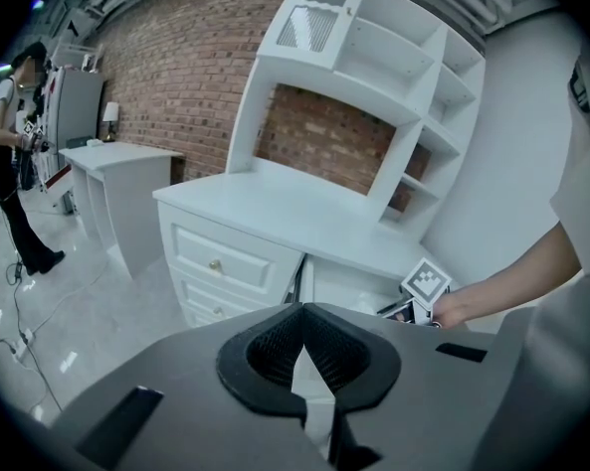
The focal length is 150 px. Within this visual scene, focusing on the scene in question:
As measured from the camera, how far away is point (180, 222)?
323 mm

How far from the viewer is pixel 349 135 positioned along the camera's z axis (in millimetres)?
715

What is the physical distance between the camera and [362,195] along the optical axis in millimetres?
795

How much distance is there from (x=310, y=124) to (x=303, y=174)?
288 mm

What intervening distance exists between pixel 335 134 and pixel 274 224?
2.326 ft

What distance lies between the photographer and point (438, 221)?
0.80 m

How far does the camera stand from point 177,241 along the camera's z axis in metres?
0.37

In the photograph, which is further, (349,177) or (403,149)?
(349,177)

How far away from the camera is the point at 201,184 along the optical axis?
0.42 m

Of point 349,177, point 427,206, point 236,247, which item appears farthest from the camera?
point 349,177

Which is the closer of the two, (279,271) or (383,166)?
(279,271)

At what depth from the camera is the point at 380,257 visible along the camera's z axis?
36.1cm

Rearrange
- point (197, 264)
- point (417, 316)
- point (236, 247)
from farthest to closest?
point (197, 264)
point (236, 247)
point (417, 316)

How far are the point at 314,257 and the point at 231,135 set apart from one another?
2.956 feet

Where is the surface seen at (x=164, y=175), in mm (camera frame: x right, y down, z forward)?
(-848, -386, 766)

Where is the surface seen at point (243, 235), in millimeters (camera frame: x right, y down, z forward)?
(-111, 1, 314)

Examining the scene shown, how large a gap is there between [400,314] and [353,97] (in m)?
0.81

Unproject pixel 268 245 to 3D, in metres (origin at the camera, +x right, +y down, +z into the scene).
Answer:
(-0.057, 0.022, 0.318)

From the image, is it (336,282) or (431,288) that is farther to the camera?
(336,282)

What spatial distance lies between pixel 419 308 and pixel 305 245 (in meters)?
0.24

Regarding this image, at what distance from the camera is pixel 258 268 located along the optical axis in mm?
354

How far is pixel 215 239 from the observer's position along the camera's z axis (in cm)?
33.3

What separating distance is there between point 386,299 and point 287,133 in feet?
2.98
